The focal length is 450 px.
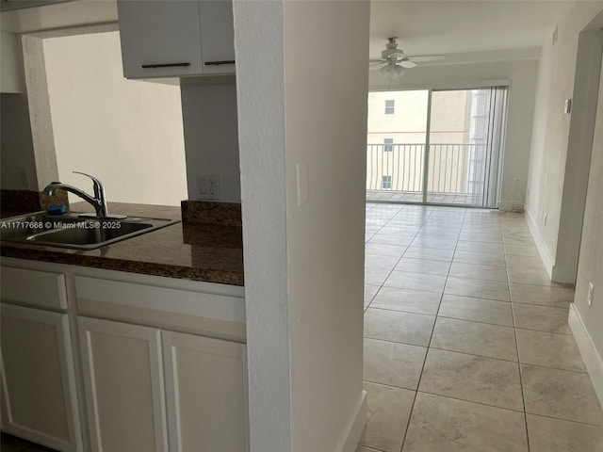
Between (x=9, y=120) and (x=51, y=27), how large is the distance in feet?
1.95

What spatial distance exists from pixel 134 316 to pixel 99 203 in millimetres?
917

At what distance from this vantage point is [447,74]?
7059mm

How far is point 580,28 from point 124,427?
3989mm

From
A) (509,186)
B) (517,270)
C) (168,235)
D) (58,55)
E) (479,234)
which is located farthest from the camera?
(509,186)

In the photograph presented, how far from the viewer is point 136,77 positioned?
1.74 metres

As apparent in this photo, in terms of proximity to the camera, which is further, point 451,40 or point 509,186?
point 509,186

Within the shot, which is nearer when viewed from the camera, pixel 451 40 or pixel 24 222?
pixel 24 222

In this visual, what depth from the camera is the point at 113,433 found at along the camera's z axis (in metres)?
1.63

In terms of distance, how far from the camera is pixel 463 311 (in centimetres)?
317

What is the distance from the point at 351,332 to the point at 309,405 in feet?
1.57

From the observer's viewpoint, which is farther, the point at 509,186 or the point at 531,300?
the point at 509,186

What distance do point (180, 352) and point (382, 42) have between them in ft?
17.8

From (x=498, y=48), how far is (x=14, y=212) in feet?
21.3

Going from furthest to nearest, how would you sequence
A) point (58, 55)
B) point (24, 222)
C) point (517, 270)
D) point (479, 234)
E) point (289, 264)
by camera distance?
point (479, 234) → point (517, 270) → point (58, 55) → point (24, 222) → point (289, 264)

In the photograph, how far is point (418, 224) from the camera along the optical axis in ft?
19.9

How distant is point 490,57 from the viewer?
6.72m

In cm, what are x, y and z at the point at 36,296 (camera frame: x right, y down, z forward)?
(-96, 26, 163)

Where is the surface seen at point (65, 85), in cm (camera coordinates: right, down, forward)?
(-156, -93, 297)

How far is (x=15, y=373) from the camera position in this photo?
5.84 ft

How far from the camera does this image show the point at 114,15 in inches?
81.0

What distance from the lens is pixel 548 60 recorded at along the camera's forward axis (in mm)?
5344

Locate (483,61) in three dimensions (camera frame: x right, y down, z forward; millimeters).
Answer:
(2751, -2481, 6785)
